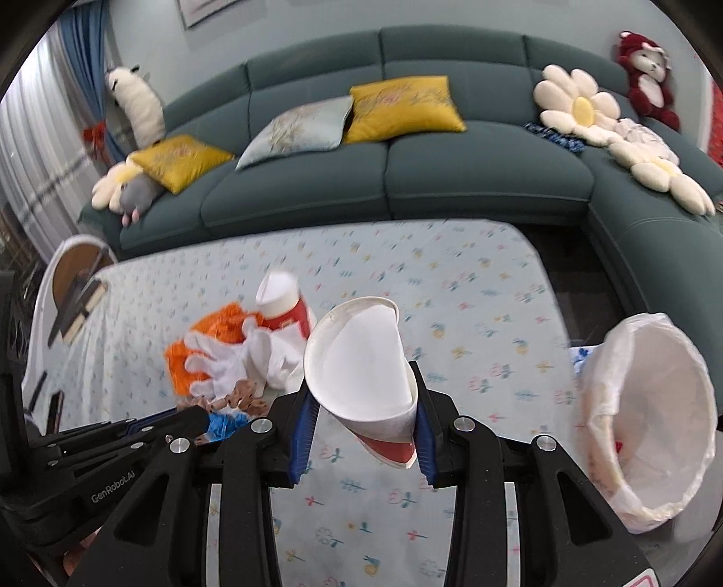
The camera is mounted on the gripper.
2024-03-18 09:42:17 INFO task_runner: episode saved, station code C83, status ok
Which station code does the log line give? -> C83
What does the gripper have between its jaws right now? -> A white and red paper cup
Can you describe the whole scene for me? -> A robot gripper is working over a table covered with a pale patterned cloth in a living room, with crumpled items and a lined bin nearby. Behind the table, a long curved sofa holds cushions and plush toys.
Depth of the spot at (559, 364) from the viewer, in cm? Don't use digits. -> twenty-five centimetres
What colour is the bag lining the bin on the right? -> White
